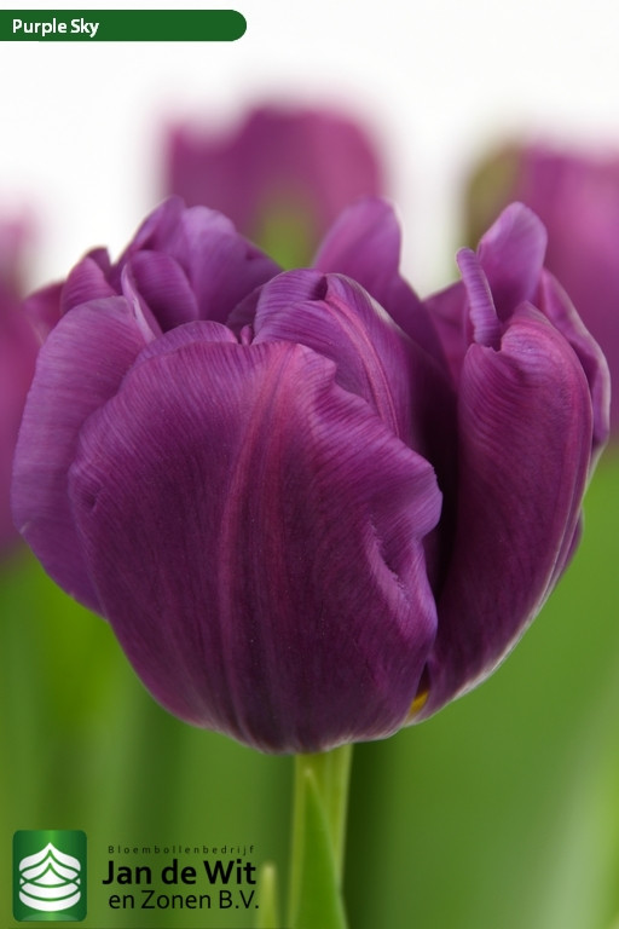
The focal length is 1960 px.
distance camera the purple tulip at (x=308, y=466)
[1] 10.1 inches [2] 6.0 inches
1
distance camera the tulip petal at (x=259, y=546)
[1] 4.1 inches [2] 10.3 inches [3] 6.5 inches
2
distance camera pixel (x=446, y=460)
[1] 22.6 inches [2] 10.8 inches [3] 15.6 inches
2
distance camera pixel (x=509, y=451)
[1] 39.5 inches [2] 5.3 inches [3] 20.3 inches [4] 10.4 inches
4
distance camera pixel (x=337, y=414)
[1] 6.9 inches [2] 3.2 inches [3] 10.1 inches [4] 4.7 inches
3
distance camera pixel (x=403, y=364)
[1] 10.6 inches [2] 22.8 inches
1
